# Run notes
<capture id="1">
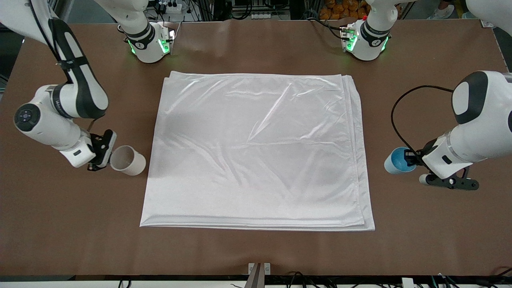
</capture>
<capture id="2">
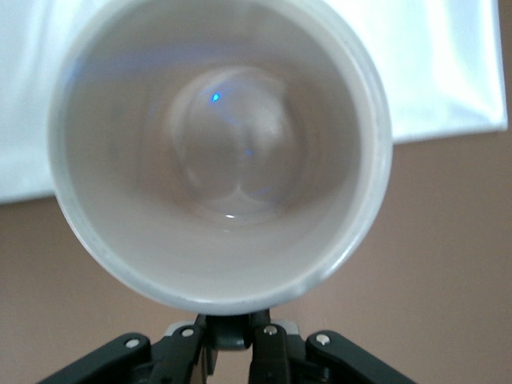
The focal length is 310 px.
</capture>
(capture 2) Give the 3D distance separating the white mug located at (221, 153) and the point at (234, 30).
around 6.8 cm
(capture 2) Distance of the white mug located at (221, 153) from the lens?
around 16.8 cm
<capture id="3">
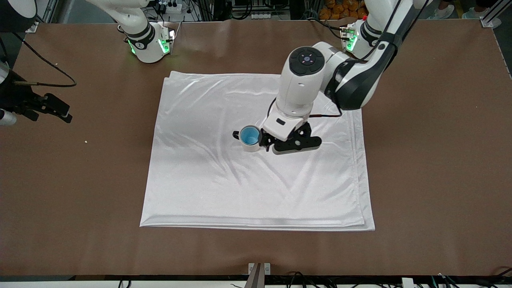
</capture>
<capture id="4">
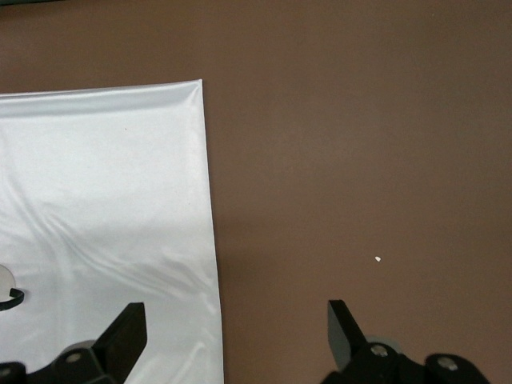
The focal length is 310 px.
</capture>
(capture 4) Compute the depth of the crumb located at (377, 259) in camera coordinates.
around 57.6 cm
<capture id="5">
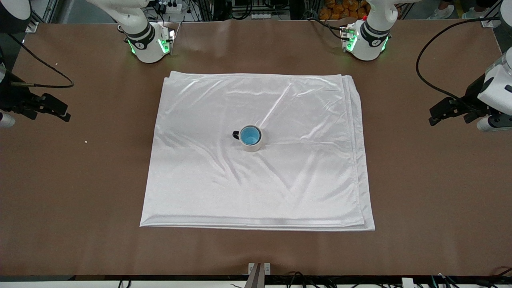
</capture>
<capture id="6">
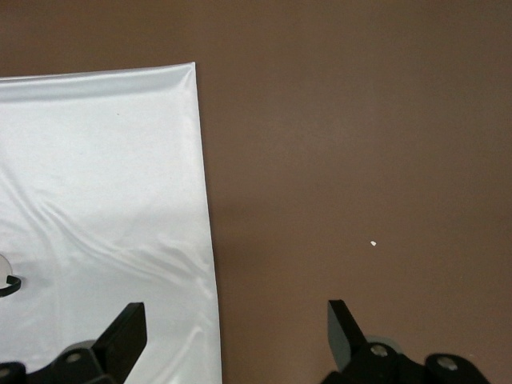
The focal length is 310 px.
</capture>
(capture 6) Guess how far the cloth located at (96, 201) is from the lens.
around 57.5 cm
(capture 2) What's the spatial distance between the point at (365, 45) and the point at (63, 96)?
around 24.3 cm
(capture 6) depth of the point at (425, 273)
around 58.2 cm
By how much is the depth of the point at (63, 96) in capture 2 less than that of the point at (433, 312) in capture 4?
49.3 cm
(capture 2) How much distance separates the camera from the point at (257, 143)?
around 16.9 cm
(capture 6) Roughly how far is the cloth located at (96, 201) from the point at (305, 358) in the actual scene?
around 49.9 cm
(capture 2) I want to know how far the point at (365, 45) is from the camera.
around 25.6 cm
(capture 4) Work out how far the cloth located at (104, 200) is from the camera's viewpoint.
around 57.8 cm
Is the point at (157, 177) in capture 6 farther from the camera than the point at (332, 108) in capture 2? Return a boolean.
true
